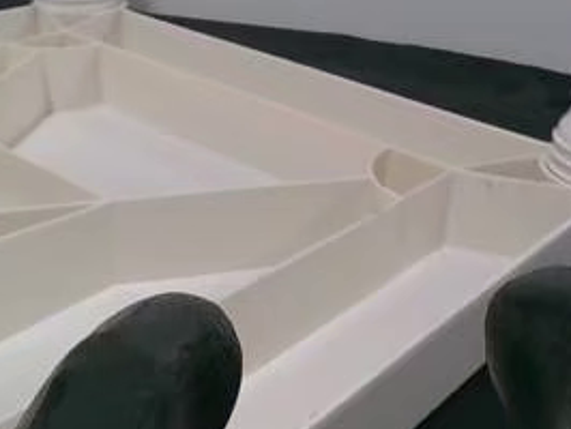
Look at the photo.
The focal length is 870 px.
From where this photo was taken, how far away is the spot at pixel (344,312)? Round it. 30 centimeters.
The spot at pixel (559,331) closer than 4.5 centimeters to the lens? Nope.
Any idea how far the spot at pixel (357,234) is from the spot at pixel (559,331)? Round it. 21 centimeters.
